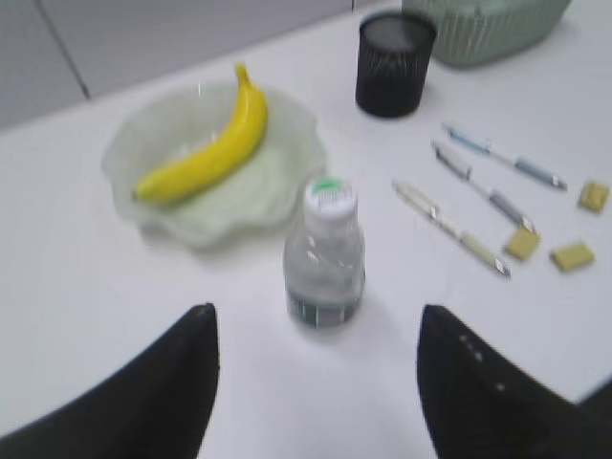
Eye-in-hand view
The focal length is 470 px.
> How far across, left or right, is the bottle from the jaws? Give it in metres.
Should be 0.009 m to the right.
> Along the approach axis, how far is the bottle ahead of the jaws? Give it in metres.
0.164 m from the fingertips.
